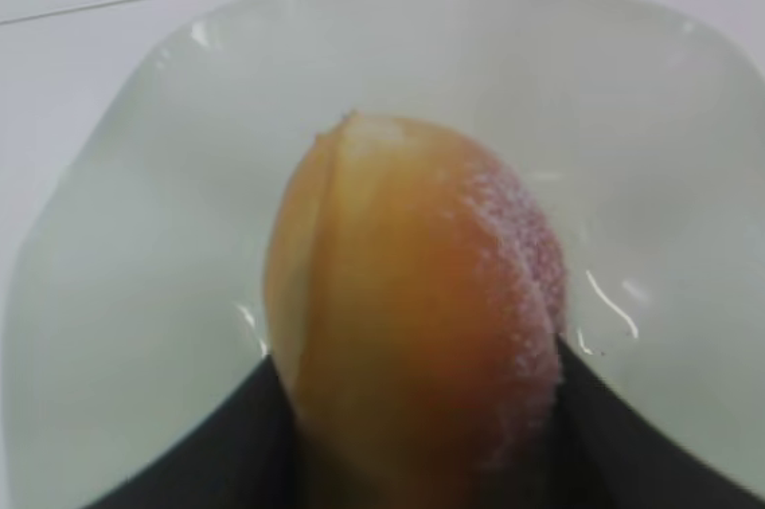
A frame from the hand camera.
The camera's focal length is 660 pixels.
Input: Robot, how far are your fingertips from the bread?
Output: About 37 mm
